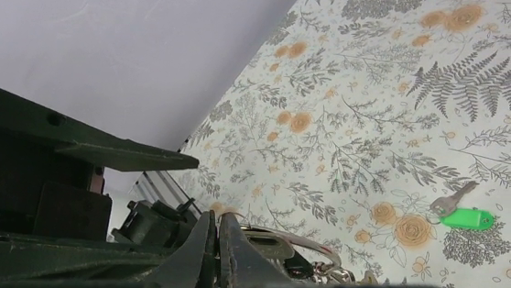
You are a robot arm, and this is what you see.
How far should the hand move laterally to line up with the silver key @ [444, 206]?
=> I'd say 24.9 centimetres right.
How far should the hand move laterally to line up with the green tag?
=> I'd say 25.8 centimetres right.
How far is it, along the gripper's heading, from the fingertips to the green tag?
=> 12.4 centimetres or so.
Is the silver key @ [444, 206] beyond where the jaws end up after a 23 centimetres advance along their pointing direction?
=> no
